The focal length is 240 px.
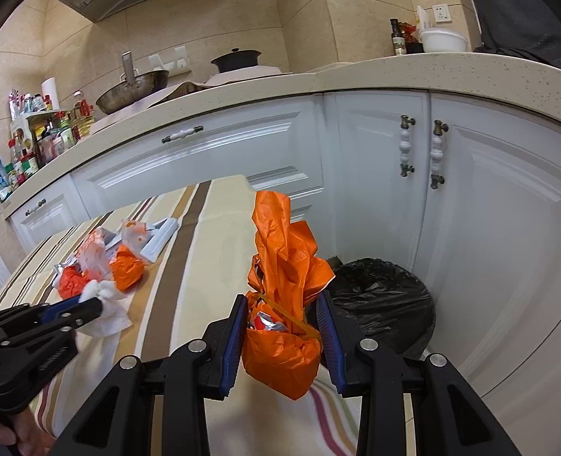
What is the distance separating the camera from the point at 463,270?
12.87 inches

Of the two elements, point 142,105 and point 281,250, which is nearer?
point 281,250

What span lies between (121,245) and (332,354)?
10.32 inches

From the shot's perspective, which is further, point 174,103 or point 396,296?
point 174,103

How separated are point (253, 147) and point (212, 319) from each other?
0.574m

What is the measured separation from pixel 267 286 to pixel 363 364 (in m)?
0.049

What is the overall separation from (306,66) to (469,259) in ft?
3.222

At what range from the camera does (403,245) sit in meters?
0.500

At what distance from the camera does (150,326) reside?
17.7cm

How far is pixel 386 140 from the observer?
1.473 ft

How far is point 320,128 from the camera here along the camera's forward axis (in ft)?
2.260

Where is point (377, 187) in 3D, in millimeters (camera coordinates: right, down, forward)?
(238, -101, 541)

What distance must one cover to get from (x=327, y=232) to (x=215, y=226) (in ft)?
2.058

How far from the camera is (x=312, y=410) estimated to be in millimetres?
108

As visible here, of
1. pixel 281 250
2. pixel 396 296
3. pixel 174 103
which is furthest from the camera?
pixel 174 103

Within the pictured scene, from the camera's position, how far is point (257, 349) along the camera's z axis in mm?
83

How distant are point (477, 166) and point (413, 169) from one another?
145 millimetres

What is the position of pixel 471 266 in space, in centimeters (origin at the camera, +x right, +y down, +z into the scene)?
(33.1, 6.0, 30.8)

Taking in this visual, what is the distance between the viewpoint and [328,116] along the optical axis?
26.04 inches

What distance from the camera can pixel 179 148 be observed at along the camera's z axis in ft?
1.957

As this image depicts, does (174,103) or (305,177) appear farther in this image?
(305,177)

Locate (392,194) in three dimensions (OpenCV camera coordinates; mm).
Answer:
(254, -78, 490)

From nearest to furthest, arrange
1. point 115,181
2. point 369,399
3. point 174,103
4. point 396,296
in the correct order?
point 369,399 < point 396,296 < point 174,103 < point 115,181
